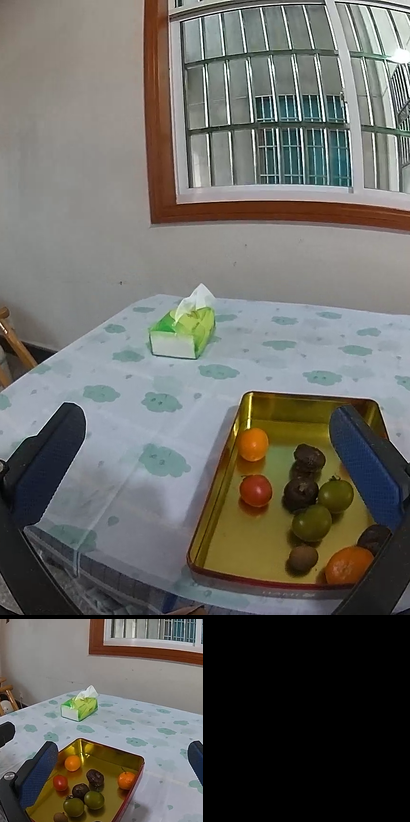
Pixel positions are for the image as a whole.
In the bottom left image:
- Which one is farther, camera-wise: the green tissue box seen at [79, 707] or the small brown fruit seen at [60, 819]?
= green tissue box
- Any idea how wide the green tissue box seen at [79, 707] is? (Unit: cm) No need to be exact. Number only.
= 9
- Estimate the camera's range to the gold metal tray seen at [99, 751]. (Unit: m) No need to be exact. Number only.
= 0.35
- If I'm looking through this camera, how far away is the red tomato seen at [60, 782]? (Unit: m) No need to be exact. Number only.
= 0.25
